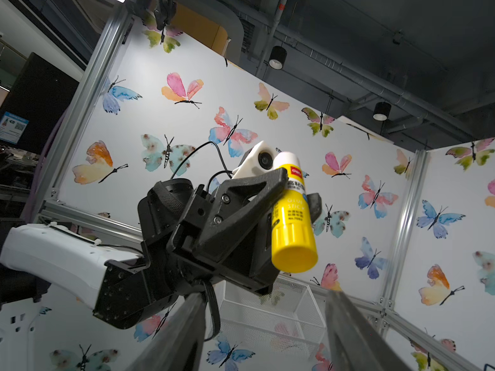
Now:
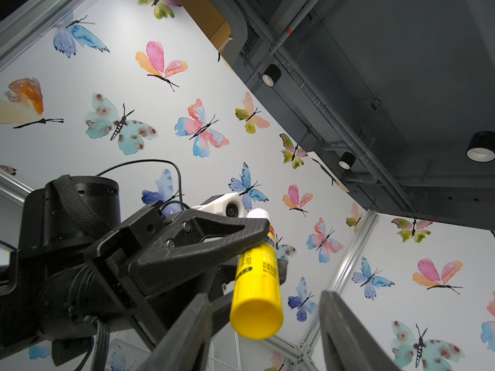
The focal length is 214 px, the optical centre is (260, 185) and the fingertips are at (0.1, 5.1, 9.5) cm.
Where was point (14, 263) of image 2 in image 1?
[145, 249]
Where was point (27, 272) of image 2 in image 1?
[153, 253]
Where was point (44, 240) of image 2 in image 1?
[157, 230]
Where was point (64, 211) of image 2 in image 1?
[164, 206]
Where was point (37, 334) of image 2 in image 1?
[172, 292]
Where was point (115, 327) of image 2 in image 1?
[214, 282]
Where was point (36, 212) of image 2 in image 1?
[146, 214]
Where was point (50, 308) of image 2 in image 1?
[172, 274]
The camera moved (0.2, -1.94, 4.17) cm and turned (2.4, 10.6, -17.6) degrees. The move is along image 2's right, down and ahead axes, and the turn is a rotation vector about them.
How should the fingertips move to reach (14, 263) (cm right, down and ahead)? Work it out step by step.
In image 1: (145, 249)
Lens distortion: small
Without the rotation = (145, 249) rotated by (-2.4, -10.6, 17.6) degrees = (68, 218)
Disparity in x = 68 - 14 = 54 px
Pixels from centre = 68 - 260 = -192 px
Depth = (focal length × move right - pixels from centre × move ahead) / disparity = (214 × 0.2 - (-192) × 4.17) / 54 = (42.8 - (-800.64)) / 54 = 843.44 / 54 = 15.6 cm
Right of the camera ≈ -18.1 cm
Down from the camera ≈ 5.4 cm
From the fingertips = (right, down, depth) - fingertips = (-18.1, 5.4, 15.6) - (0.1, 5.1, 9.5) = (-18.2, 0.3, 6.1) cm
Between the fingers? no
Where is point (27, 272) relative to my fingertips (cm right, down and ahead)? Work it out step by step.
In image 1: (153, 253)
Lens distortion: small
Without the rotation = (153, 253) rotated by (-2.4, -10.6, 17.6) degrees = (76, 225)
Disparity in x = 76 - 27 = 49 px
Pixels from centre = 76 - 260 = -184 px
Depth = (focal length × move right - pixels from centre × move ahead) / disparity = (214 × 0.2 - (-184) × 4.17) / 49 = (42.8 - (-767.28)) / 49 = 810.08 / 49 = 16.5 cm
Right of the camera ≈ -18.1 cm
Down from the camera ≈ 6.3 cm
From the fingertips = (right, down, depth) - fingertips = (-18.1, 6.3, 16.5) - (0.1, 5.1, 9.5) = (-18.2, 1.2, 7.0) cm
Between the fingers? no
